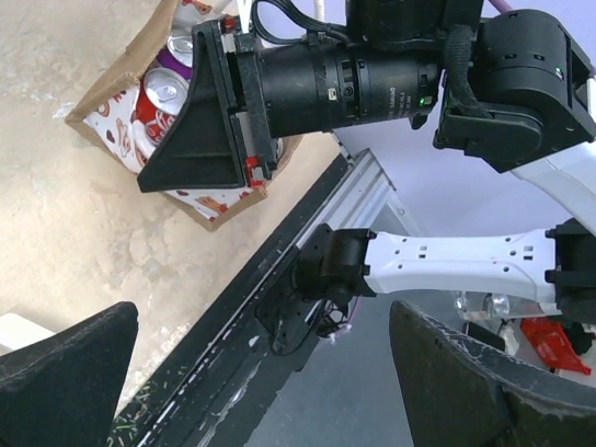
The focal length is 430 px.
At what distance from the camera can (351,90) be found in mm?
257

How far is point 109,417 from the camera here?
4.72 inches

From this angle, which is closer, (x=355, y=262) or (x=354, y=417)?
(x=355, y=262)

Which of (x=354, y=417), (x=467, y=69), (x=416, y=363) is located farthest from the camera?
(x=354, y=417)

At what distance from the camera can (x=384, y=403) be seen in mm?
690

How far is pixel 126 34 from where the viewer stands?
55.2cm

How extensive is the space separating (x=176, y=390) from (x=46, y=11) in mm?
470

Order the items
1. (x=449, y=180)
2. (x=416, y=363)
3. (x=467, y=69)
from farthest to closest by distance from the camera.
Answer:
(x=449, y=180) > (x=467, y=69) > (x=416, y=363)

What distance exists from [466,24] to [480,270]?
283 millimetres

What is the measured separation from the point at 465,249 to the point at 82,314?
0.42m

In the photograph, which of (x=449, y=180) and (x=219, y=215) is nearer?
(x=219, y=215)

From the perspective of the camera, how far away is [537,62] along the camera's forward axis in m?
0.23

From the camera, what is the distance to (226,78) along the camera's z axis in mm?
250

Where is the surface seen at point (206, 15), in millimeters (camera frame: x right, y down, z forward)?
(-79, -180, 371)

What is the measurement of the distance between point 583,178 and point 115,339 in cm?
29.4

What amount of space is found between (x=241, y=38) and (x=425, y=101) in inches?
4.53

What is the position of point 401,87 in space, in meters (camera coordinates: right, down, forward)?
(0.061, -0.080, 0.254)

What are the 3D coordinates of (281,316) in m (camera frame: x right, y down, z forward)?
(-0.024, 0.130, 0.593)

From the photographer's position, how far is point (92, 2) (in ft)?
1.75

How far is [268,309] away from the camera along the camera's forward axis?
23.11 inches

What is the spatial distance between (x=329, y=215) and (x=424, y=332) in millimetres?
599

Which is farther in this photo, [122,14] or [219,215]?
[122,14]

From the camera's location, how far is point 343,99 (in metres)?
0.26
